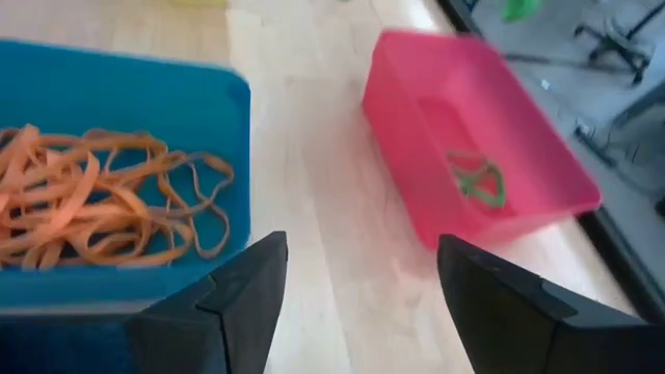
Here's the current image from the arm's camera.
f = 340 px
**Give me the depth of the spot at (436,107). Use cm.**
34.9

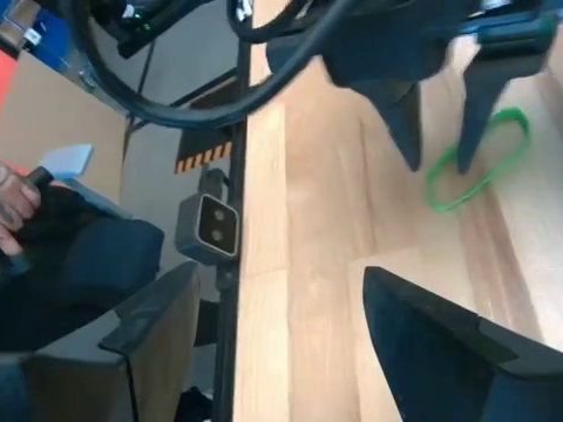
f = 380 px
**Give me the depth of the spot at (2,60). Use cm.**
188.6

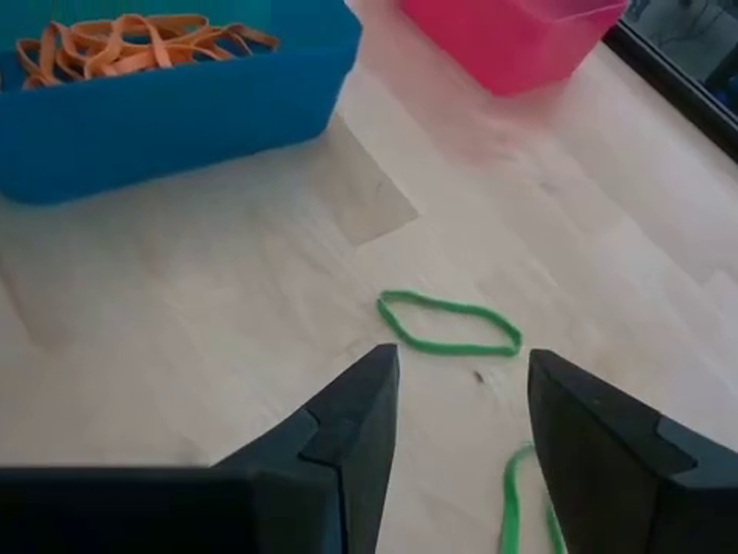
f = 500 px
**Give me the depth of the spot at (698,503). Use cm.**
4.9

